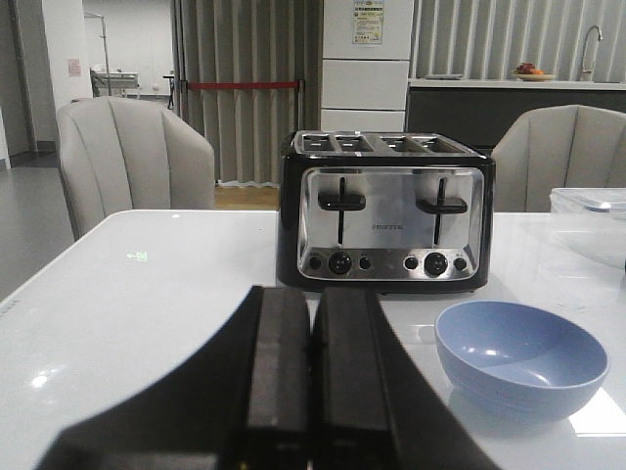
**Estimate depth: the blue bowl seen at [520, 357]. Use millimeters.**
Roughly 452 millimeters.

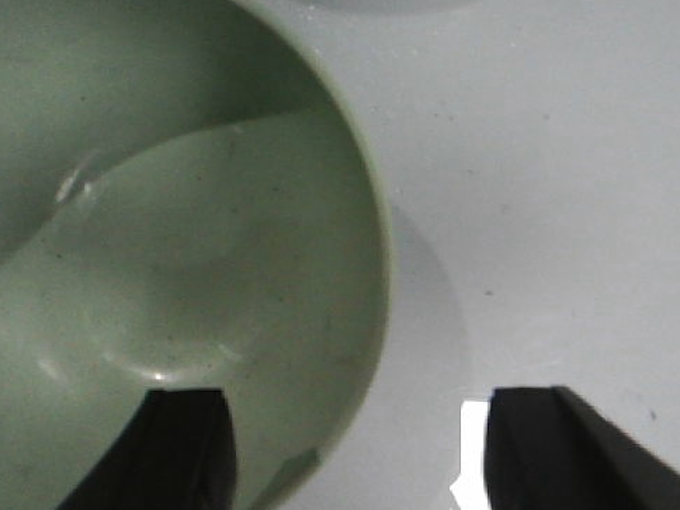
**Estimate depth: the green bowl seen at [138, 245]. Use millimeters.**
Roughly 220 millimeters.

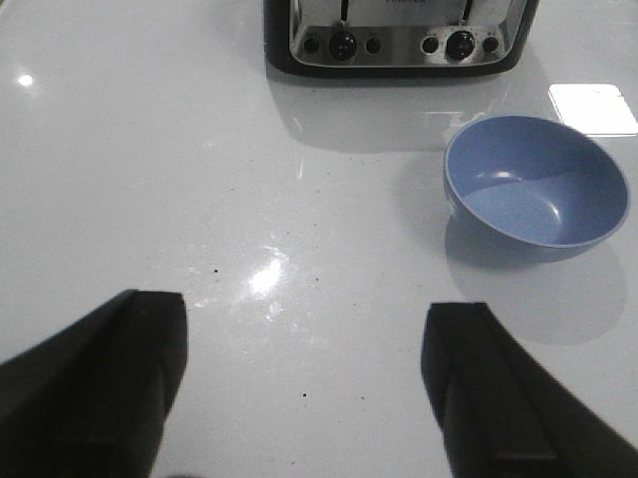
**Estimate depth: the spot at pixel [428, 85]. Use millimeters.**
Roughly 539 millimeters.

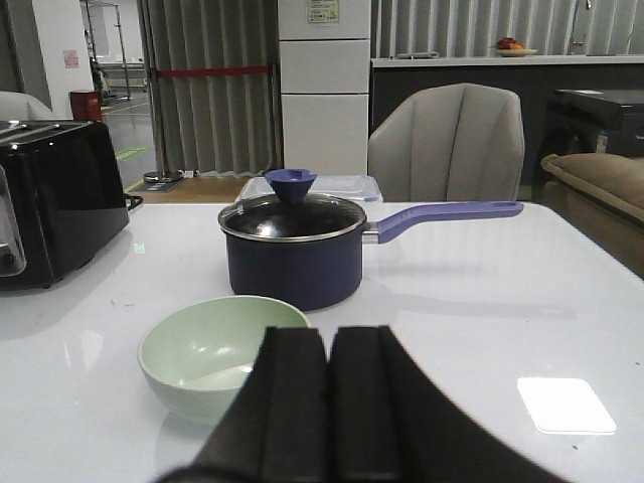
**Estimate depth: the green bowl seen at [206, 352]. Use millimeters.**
Roughly 469 millimeters.

